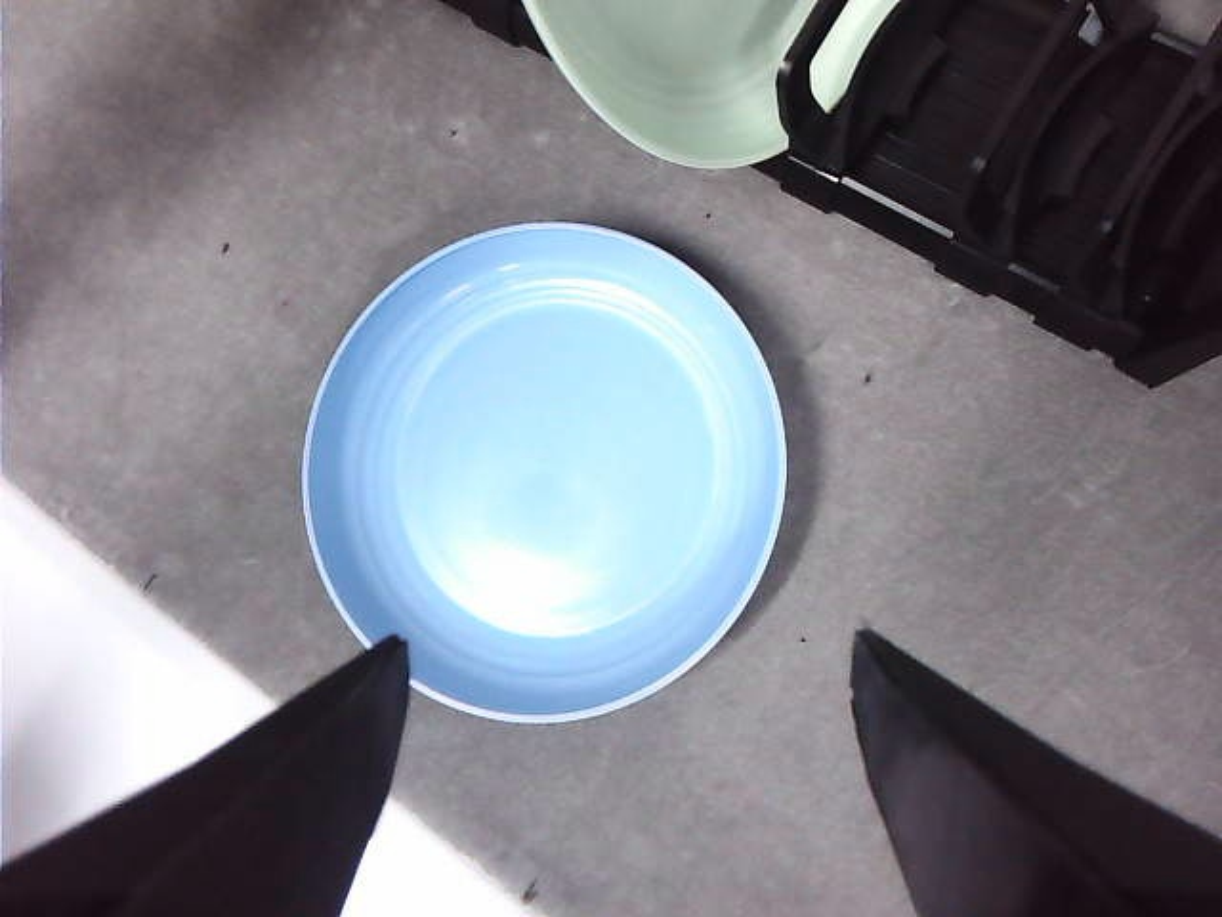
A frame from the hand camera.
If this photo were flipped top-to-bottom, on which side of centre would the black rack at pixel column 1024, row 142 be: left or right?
Right.
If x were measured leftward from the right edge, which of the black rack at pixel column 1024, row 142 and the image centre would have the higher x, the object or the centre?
The centre.
